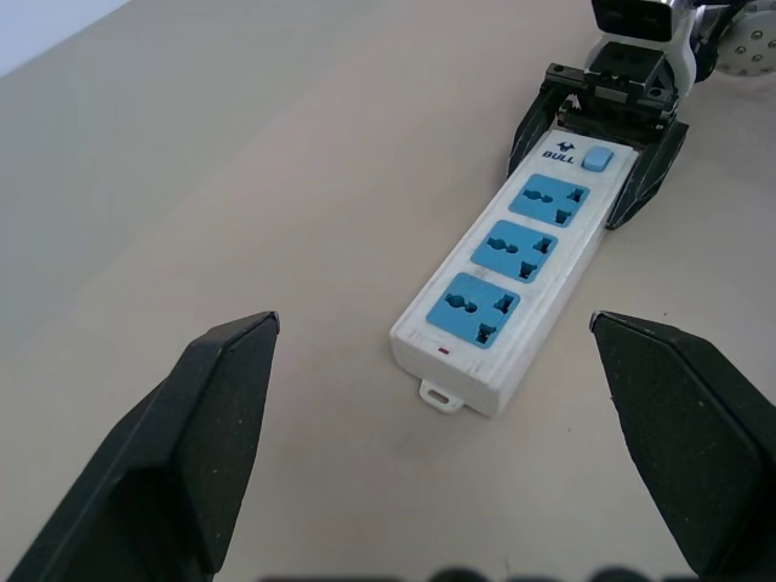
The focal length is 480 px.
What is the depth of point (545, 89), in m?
0.298
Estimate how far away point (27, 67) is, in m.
0.541
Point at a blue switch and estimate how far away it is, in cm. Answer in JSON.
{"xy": [599, 157], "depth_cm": 26.6}
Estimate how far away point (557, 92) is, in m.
0.294
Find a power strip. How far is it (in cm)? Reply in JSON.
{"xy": [473, 330], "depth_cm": 21.9}
